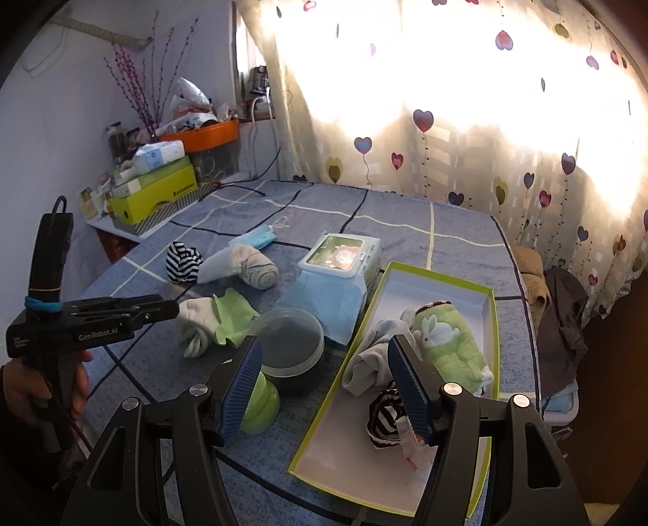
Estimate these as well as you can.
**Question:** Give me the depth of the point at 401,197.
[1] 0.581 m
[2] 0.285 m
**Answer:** 1

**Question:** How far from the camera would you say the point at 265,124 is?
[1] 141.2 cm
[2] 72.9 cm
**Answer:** 2

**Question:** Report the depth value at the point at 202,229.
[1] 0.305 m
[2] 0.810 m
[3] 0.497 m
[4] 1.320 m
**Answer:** 3

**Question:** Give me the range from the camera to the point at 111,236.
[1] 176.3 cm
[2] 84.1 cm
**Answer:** 2

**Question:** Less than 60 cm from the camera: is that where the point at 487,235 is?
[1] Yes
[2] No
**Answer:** 1

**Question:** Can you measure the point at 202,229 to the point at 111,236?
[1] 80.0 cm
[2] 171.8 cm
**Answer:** 1

